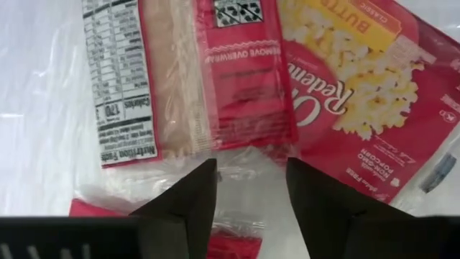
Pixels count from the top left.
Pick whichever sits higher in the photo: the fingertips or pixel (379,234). In the photo, the fingertips appear higher than pixel (379,234).
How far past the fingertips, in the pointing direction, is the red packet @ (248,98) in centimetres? I'd say 1.5 cm.
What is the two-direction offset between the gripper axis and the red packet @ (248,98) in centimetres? Move the gripper 0.2 cm to the left and 3.2 cm up.
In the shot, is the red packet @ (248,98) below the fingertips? No.
